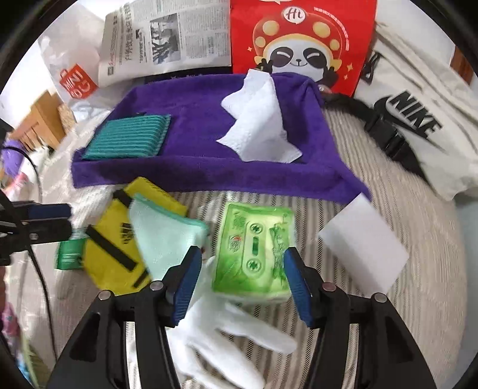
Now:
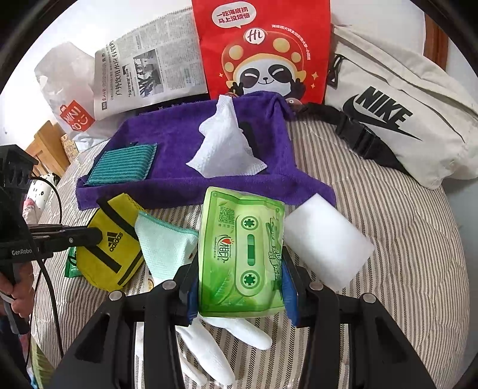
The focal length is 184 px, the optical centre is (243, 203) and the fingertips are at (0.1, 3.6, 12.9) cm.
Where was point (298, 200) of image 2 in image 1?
[336, 197]
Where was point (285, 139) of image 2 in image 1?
[325, 128]
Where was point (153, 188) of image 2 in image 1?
[169, 167]
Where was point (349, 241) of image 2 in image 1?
[390, 246]
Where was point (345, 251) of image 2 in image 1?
[386, 257]
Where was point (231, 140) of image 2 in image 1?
[271, 120]
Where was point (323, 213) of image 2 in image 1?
[368, 214]
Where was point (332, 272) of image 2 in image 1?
[373, 278]
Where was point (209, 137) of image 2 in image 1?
[246, 113]
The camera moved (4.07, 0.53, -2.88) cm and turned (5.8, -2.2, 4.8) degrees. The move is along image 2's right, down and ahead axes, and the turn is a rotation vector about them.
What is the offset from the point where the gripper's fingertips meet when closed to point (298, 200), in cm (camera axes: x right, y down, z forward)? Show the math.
Match in image 1: (336, 197)
Lens distortion: too large to triangulate
Depth: about 19.3 cm
Right of the camera: about 6.0 cm
Down from the camera: about -0.3 cm
From the fingertips = (right, down, depth) - fingertips = (6.0, -0.3, 19.3) - (0.1, 3.6, 12.9) = (5.9, -3.9, 6.4) cm
If I closed now, would that point be between the fingertips? no
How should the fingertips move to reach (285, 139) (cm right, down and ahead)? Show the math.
Match in image 1: (325, 128)
Lens distortion: too large to triangulate
Depth: about 21.4 cm
Right of the camera: about 5.2 cm
Down from the camera: about -7.9 cm
From the fingertips = (right, down, depth) - fingertips = (5.2, -7.9, 21.4) - (0.1, 3.6, 12.9) = (5.1, -11.5, 8.5) cm
If I closed now, would that point be between the fingertips? no
